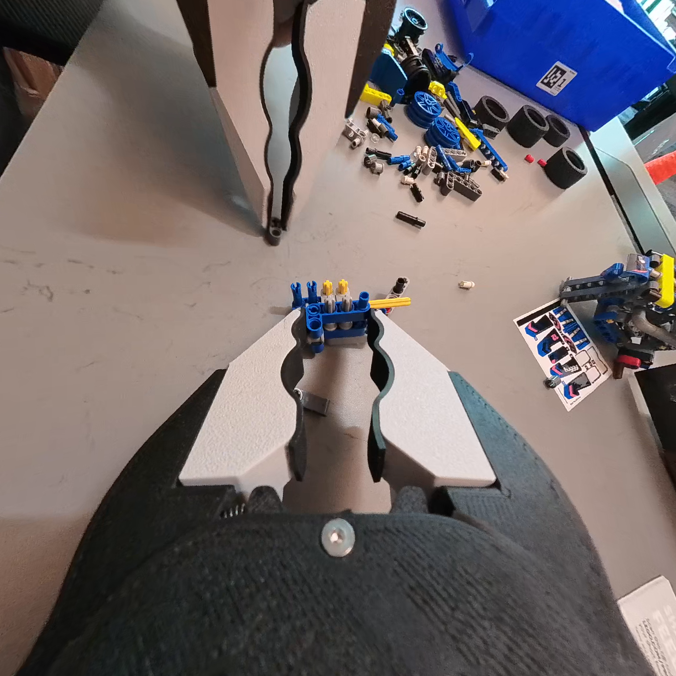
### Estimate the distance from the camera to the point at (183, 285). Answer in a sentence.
The camera is 147 millimetres from the point at (183, 285).

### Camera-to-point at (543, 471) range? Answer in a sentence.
That's 64 millimetres.

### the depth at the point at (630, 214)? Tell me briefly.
Somewhere near 406 millimetres.

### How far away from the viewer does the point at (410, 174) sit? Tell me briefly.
About 250 millimetres from the camera.

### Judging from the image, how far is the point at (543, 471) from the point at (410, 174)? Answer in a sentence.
They're about 254 millimetres apart.

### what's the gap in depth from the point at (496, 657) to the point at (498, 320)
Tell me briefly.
Roughly 189 millimetres farther from the camera.

